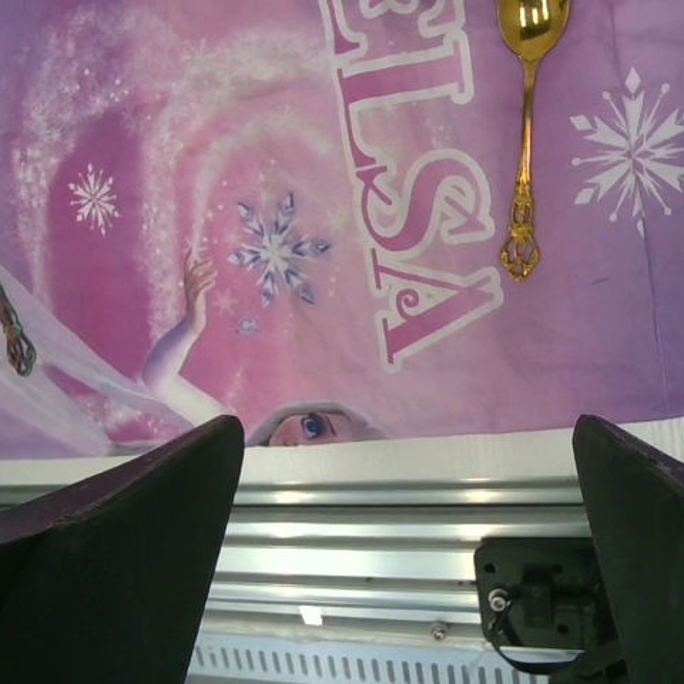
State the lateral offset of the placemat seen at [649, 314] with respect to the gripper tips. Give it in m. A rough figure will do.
0.12 m to the right

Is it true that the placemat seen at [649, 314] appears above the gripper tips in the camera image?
yes

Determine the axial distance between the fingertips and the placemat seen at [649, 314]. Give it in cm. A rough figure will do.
12 cm

